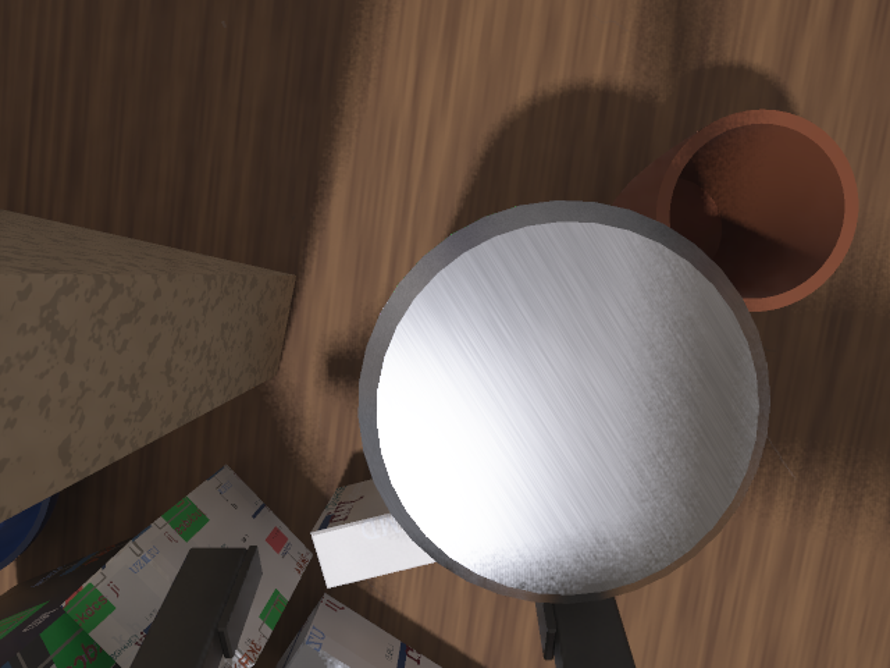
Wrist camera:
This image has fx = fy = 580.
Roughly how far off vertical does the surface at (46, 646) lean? 0 degrees
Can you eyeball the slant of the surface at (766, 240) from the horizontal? 88 degrees
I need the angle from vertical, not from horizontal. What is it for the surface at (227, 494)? 0 degrees
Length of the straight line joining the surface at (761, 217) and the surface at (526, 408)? 0.12 m
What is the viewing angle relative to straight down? 6 degrees
